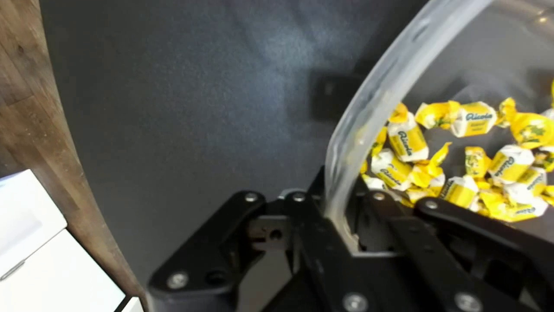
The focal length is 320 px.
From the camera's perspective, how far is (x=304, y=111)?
214 millimetres

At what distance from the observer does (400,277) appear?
0.088 m

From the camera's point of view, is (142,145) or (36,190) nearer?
(142,145)

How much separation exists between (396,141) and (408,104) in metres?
0.025

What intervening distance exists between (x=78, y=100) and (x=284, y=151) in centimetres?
16.6

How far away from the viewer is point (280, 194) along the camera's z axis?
0.247 meters

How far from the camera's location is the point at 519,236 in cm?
10.3

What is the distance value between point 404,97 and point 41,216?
1601 millimetres

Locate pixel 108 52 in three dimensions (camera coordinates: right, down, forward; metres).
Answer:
(-0.121, -0.074, 0.226)

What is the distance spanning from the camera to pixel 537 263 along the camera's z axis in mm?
91

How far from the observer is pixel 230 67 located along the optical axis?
8.35 inches

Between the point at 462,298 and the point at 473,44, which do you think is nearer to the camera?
the point at 462,298

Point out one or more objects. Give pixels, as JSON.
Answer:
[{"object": "clear bowl", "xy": [381, 93]}]

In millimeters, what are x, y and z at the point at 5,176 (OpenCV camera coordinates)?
(-1199, 87, 1397)

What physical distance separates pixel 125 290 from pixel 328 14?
5.896 feet

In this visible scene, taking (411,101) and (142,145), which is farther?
(142,145)

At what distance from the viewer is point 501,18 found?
0.545ft

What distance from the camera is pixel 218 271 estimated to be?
0.290ft
